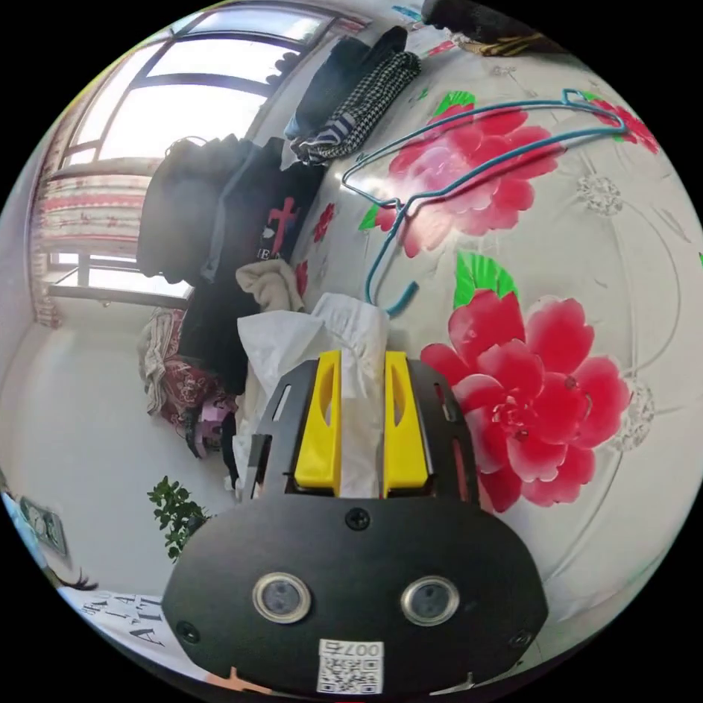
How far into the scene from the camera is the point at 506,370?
0.094m

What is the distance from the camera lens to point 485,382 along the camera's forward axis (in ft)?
0.337

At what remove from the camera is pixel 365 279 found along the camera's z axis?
20.7 cm

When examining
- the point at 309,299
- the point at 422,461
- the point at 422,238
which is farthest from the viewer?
the point at 309,299

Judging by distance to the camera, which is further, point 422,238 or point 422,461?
point 422,238

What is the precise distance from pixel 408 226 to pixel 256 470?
0.201 meters

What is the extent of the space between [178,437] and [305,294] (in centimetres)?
130.5

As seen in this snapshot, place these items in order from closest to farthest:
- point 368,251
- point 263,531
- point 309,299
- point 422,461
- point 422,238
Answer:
point 263,531, point 422,461, point 422,238, point 368,251, point 309,299

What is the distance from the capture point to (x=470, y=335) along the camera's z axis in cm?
11.4

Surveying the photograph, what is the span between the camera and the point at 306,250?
384 millimetres

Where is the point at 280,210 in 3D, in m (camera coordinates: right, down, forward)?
(-0.161, -0.323, 0.405)

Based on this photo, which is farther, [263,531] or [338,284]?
[338,284]

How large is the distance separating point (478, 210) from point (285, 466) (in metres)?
0.179

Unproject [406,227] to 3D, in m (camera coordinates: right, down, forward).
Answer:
(0.049, -0.111, 0.165)

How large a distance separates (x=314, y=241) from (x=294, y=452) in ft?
1.261

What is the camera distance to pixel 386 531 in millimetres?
40

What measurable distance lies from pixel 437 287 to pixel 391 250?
69mm

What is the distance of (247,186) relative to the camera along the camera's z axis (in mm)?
335

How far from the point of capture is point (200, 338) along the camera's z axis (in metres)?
0.496

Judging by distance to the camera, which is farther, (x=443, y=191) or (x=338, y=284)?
(x=338, y=284)

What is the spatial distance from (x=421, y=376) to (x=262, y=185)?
50.9 cm

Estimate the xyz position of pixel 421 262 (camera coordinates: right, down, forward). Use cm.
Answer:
(5.4, -6.8, 14.9)

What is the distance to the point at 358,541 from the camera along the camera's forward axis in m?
0.038
